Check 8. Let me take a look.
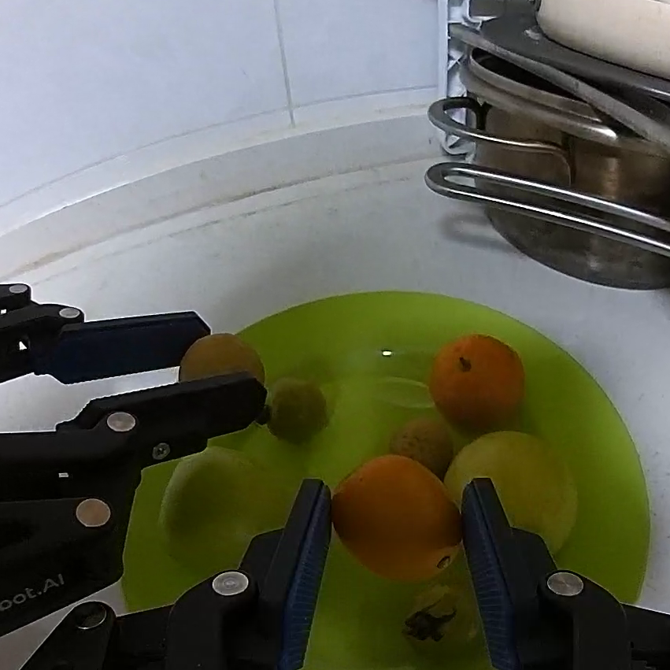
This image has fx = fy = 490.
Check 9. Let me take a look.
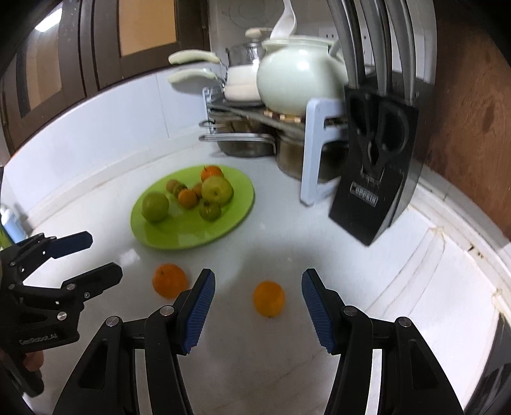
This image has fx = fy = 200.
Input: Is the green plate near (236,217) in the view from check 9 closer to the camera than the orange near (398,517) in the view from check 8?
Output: no
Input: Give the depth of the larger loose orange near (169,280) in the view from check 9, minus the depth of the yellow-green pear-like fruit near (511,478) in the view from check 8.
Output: 3.8cm
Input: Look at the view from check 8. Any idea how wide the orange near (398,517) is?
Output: about 3.2cm
